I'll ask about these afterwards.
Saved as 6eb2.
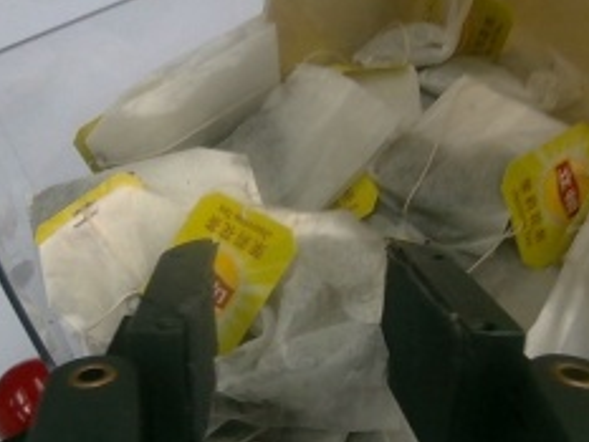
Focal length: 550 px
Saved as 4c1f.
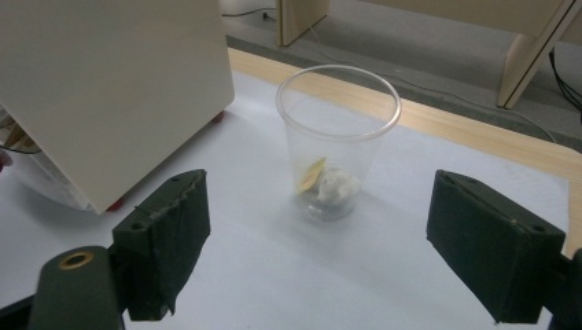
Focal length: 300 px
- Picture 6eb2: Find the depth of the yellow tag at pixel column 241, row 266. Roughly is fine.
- Depth: 118 mm.
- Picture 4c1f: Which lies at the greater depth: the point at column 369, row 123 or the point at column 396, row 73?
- The point at column 396, row 73 lies farther out.
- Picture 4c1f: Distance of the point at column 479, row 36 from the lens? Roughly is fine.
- Roughly 1816 mm.
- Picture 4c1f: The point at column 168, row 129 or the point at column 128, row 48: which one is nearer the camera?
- The point at column 128, row 48 sits closer.
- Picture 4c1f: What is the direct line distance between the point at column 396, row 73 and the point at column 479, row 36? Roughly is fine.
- Best guess: 749 mm.
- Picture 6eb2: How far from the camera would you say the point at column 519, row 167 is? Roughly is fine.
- 131 mm, roughly.
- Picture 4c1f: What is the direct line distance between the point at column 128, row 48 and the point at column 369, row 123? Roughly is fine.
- It's about 157 mm.
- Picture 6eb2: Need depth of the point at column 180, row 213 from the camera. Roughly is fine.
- It's roughly 123 mm from the lens.
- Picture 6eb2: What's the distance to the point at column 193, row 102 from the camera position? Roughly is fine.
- 137 mm, roughly.
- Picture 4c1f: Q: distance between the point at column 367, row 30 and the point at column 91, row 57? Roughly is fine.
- Roughly 1951 mm in a straight line.
